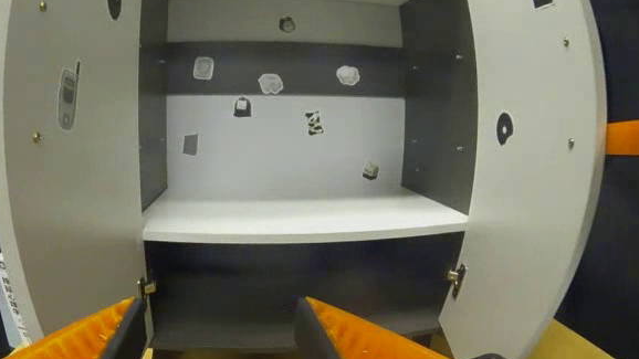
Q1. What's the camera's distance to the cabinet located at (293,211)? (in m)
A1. around 0.543 m

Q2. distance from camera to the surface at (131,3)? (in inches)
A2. around 12.1 in

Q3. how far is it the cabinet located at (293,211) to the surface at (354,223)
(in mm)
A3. around 107 mm

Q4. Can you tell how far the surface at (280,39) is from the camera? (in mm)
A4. around 638 mm

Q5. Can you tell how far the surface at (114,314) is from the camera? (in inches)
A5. around 4.6 in

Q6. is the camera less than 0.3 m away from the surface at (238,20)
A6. no

